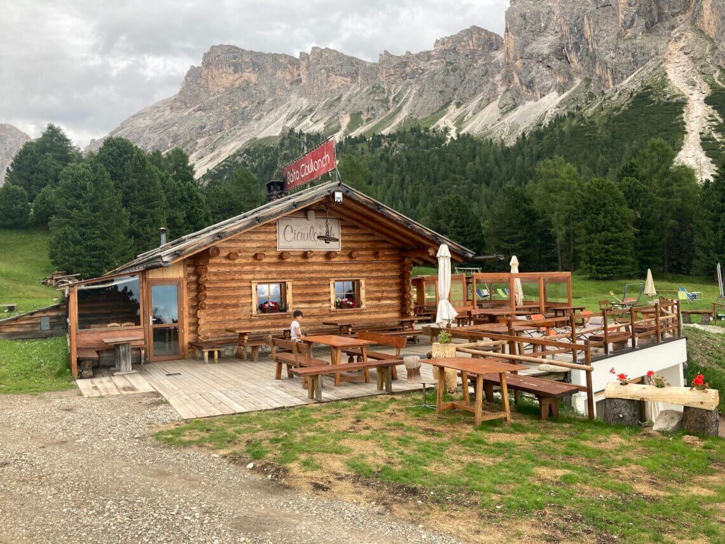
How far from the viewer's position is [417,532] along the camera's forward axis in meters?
4.16

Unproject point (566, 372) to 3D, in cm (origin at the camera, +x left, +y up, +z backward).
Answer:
(-409, -202, -1086)

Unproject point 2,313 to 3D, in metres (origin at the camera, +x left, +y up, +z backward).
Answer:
(15.45, -1.80, -23.22)

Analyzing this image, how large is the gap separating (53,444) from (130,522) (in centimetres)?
283

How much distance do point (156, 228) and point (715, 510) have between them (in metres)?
49.0

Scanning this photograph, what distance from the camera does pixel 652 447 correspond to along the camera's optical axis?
655cm

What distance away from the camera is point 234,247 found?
1405cm

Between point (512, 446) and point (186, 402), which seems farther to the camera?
point (186, 402)

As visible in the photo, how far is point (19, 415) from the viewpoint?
25.9 ft

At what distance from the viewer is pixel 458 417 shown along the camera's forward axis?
24.8 ft

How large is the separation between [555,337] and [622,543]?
8.24 meters

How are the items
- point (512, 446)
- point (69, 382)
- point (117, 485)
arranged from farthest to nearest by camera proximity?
point (69, 382), point (512, 446), point (117, 485)

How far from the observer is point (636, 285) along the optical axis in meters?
41.8

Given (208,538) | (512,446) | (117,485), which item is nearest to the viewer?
(208,538)

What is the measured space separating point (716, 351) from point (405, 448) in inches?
646

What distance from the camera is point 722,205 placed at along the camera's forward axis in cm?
4459

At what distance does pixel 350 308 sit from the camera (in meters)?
15.8

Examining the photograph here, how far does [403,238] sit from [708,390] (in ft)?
31.8

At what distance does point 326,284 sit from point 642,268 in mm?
42673

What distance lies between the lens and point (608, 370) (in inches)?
453

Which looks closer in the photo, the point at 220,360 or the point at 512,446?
the point at 512,446

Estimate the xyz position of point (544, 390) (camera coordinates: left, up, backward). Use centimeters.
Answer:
(-256, -167, -762)
